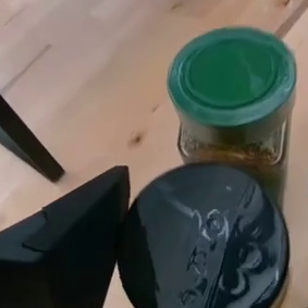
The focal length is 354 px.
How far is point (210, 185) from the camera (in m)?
0.095
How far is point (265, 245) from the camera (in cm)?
8.4
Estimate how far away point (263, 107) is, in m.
0.111
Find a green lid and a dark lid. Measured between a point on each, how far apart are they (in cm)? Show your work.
Green lid: pixel (233, 95), depth ≈ 11.5 cm
Dark lid: pixel (204, 242), depth ≈ 8.6 cm
Difference in the image plane ≈ 3.9 cm
Depth difference = 11.5 - 8.6 = 2.9 cm
Straight-line distance = sqrt(difference in the image plane^2 + depth difference^2) = sqrt(3.9^2 + 2.9^2) = 4.9 cm
